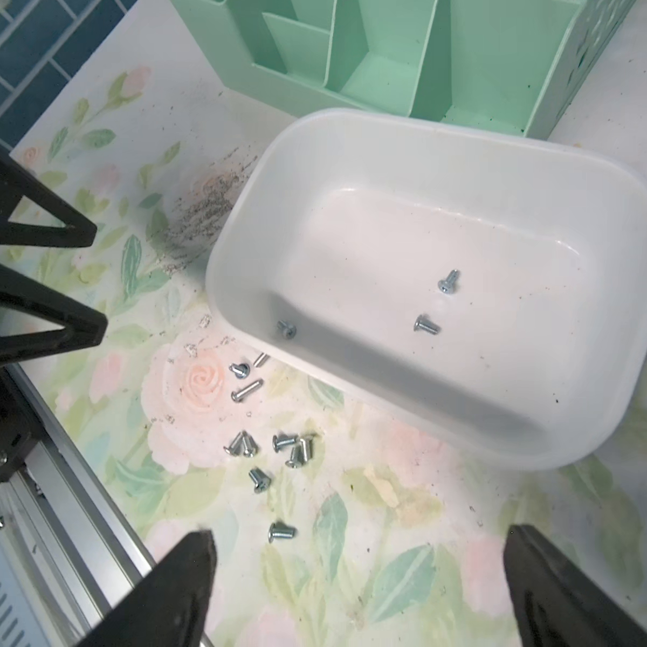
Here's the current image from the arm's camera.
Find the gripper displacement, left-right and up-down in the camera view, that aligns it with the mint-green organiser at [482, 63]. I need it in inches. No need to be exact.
right: 4 in, up: 5 in
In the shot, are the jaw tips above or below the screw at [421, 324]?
below
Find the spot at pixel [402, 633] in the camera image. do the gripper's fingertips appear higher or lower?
higher
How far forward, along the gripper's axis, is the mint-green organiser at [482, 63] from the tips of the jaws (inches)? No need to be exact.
approximately 10 in
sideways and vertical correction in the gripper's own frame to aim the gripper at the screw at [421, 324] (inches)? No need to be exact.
right: 2 in, down: 1 in
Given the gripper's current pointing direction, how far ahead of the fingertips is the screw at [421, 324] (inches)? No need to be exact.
approximately 7 in
